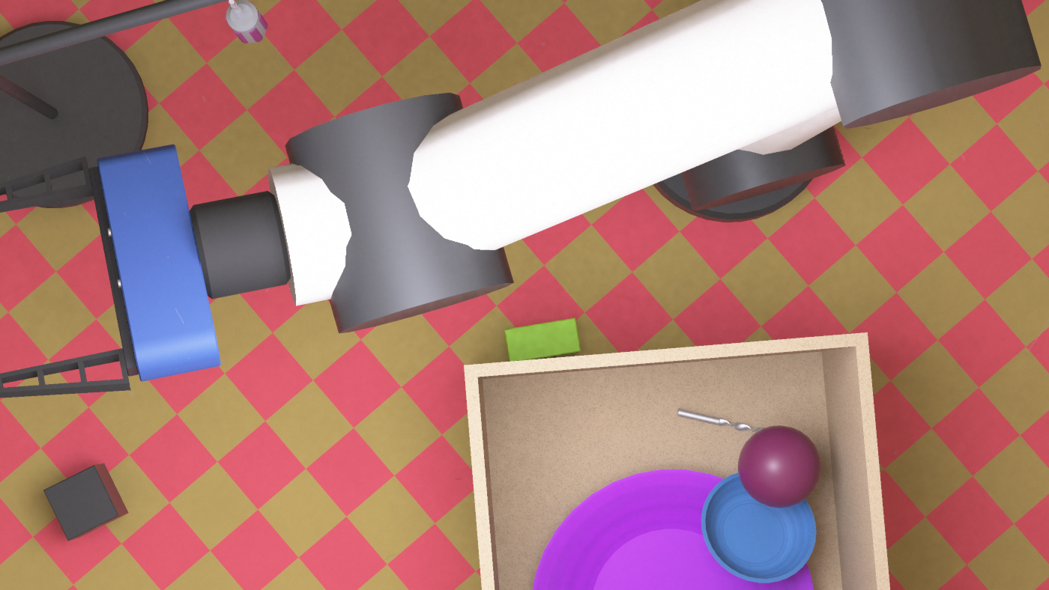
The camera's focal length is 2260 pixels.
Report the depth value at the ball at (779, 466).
5.0 ft.
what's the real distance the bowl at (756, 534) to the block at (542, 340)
0.7 ft.
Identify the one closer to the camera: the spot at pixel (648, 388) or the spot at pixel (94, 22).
The spot at pixel (94, 22).
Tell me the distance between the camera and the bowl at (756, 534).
5.2 ft.
